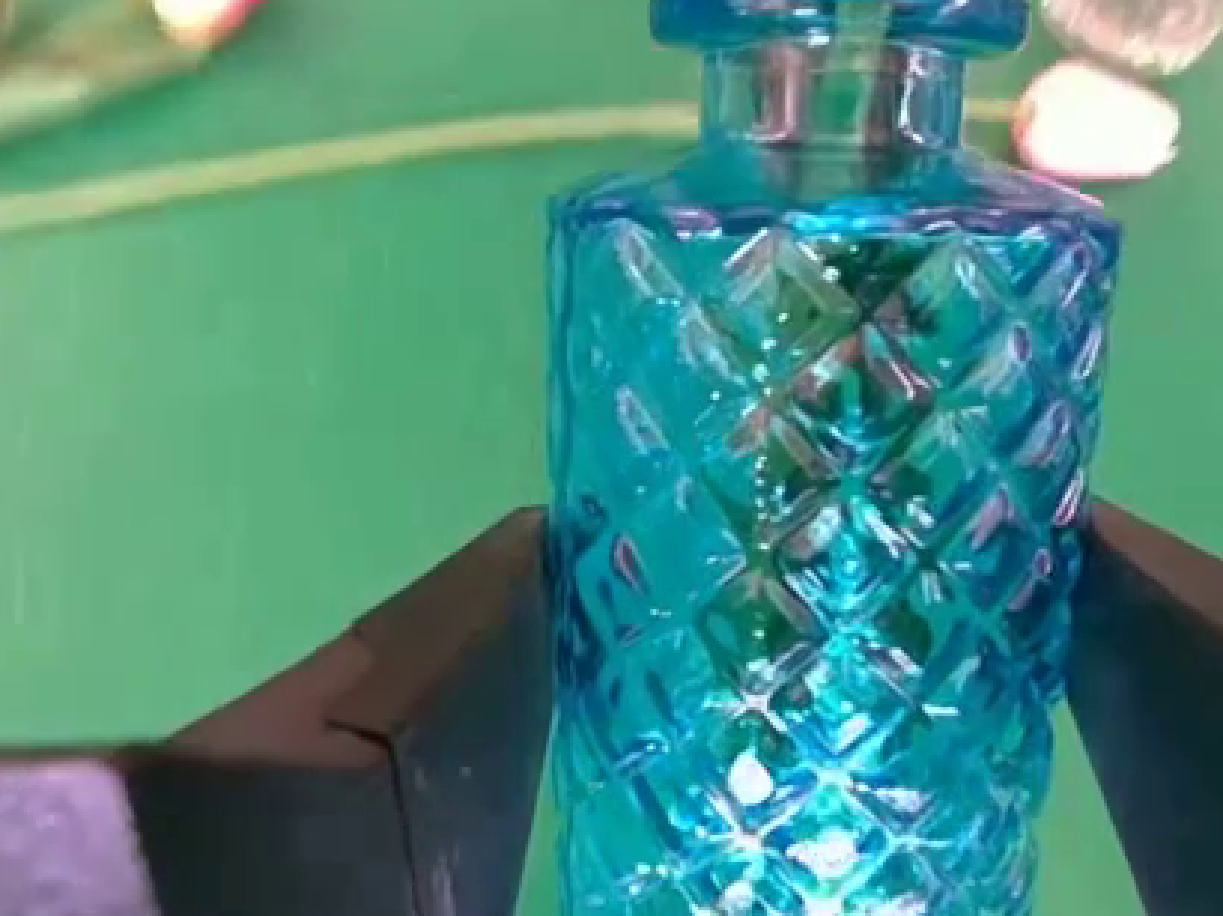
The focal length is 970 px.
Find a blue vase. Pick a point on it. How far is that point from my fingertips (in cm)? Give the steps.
Where the fingertips would meet: at (783, 554), depth ≈ 10.9 cm
Blue vase: at (833, 290), depth ≈ 7.6 cm
Forward = object depth - fingertip depth = 7.6 - 10.9 = -3.3 cm
Right of the fingertips ≈ 0.1 cm
Down from the fingertips ≈ -2.6 cm
Total distance = sqrt(forward^2 + right^2 + down^2) = sqrt((-3.3)^2 + 0.1^2 + (-2.6)^2) = 4.2 cm
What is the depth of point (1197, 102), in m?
0.318
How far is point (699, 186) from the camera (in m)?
0.082
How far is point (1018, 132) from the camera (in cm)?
29.5
